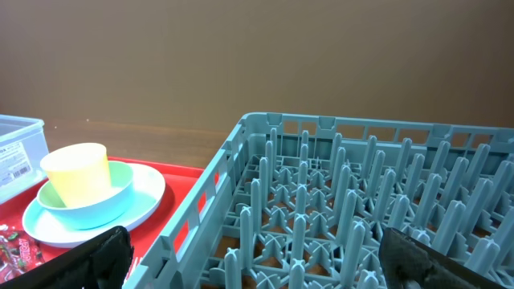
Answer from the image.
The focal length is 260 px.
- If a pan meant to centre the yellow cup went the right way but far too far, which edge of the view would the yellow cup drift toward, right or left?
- right
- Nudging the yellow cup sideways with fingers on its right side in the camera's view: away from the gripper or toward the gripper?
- away from the gripper
